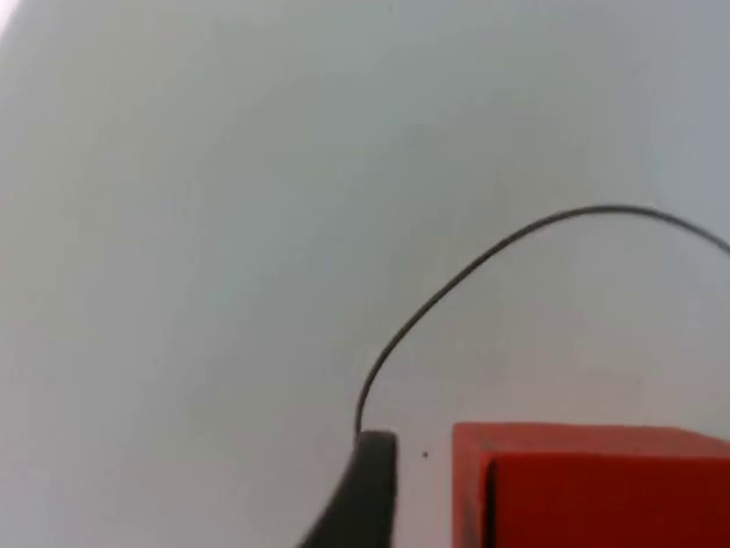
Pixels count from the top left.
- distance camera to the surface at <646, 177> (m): 0.166
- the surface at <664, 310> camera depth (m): 0.162
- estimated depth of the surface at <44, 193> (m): 0.171
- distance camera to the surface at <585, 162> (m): 0.166
